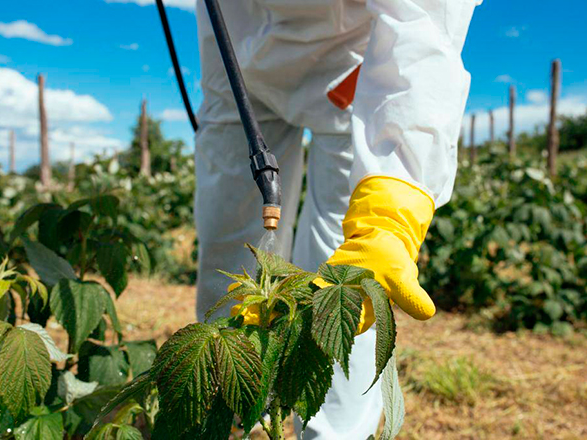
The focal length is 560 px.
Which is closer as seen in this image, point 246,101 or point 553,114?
point 246,101

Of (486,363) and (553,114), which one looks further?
(553,114)

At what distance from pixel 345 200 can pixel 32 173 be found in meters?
28.2

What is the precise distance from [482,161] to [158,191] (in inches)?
148

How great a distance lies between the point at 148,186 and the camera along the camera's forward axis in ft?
22.0

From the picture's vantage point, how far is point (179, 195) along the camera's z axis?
6212 mm

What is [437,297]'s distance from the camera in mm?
4177

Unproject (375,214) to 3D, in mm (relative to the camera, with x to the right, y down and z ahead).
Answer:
(147, -10, 1008)

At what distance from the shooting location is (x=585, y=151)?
30.0m

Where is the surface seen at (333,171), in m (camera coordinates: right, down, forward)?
(0.11, -0.14, 1.61)

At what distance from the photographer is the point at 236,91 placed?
1.10 m

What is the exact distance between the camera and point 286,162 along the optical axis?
6.18ft

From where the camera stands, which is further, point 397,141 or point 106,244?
point 106,244

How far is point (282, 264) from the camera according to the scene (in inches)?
31.7

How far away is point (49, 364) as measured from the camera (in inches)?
38.1

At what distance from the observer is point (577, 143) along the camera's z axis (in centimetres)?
3360

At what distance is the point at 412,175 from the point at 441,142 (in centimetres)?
9

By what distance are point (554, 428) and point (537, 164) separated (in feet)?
14.5

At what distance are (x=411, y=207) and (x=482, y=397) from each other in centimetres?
172

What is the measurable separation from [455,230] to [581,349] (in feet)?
4.17

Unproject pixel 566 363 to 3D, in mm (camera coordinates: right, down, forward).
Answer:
(1424, 749, 2956)

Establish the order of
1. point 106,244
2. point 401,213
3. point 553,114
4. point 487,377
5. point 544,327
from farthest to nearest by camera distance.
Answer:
1. point 553,114
2. point 544,327
3. point 487,377
4. point 106,244
5. point 401,213

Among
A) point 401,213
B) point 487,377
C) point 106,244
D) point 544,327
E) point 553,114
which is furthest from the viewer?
point 553,114
